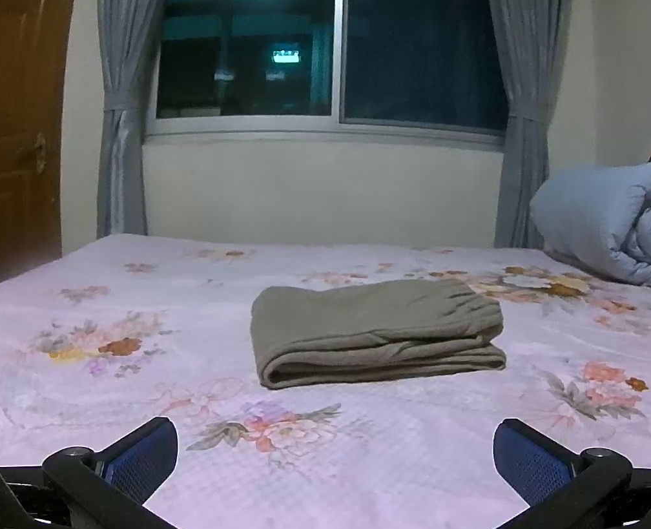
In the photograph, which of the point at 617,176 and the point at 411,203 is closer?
the point at 617,176

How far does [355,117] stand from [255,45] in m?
0.553

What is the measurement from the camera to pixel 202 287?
0.922 metres

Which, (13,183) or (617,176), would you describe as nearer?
(617,176)

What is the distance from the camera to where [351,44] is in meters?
1.979

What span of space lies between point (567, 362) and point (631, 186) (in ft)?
2.287

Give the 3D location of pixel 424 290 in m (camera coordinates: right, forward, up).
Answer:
(0.133, 0.645, -0.034)

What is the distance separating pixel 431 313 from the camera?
0.573m

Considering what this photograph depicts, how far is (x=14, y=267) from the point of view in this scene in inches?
76.58

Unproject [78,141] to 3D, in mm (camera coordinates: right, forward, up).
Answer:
(-1080, 1885, 556)

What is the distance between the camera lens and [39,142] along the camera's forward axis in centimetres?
187.7

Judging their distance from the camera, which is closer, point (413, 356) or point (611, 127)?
point (413, 356)

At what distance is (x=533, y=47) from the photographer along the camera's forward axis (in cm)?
182.6

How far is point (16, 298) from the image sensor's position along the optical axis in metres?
0.772

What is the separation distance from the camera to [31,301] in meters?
0.760

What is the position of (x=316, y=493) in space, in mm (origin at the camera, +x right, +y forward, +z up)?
(-6, 294, -150)

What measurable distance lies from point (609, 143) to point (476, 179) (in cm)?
66.3

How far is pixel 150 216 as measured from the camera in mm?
1971

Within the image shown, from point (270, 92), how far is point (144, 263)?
1.147m

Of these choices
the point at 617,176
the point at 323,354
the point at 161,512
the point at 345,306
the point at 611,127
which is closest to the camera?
the point at 161,512

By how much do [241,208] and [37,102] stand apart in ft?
3.648

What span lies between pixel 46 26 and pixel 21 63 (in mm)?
209

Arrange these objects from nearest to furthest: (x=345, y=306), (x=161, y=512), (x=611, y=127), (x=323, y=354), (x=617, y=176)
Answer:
(x=161, y=512) < (x=323, y=354) < (x=345, y=306) < (x=617, y=176) < (x=611, y=127)
